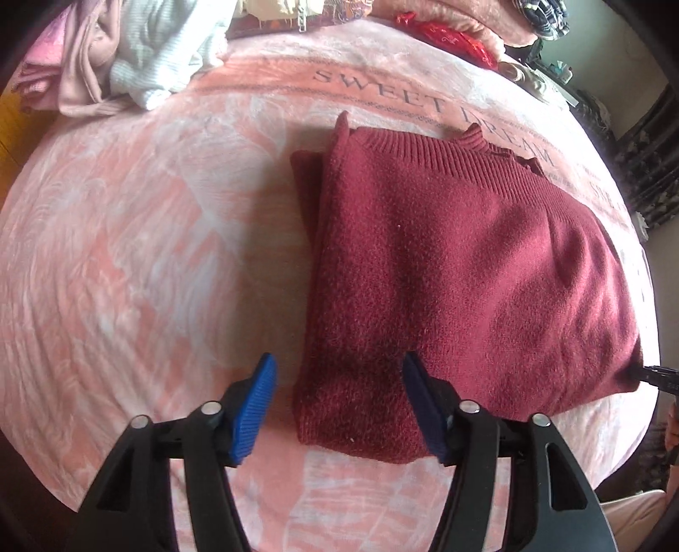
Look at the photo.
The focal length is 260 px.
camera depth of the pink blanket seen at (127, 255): 0.170 meters.
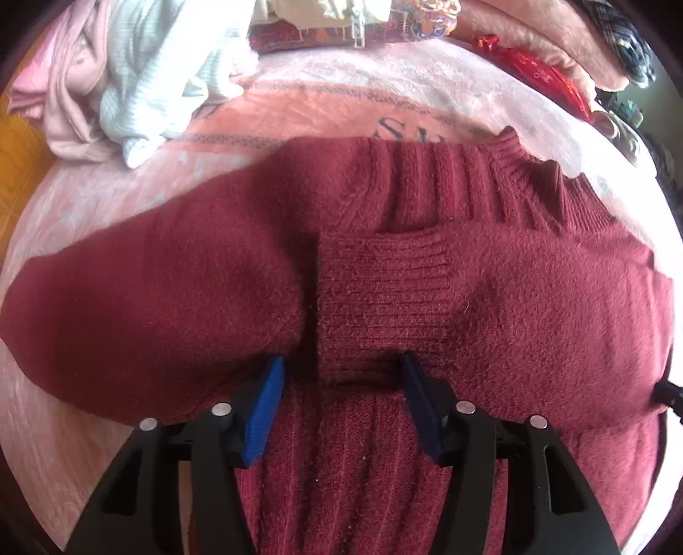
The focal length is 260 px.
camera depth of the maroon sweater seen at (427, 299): 0.115 meters.
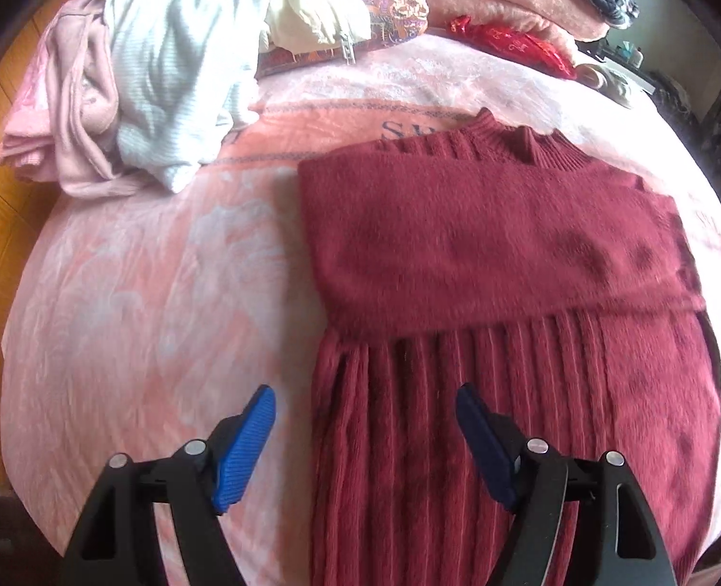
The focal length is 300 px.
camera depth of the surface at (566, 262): 0.189 meters.
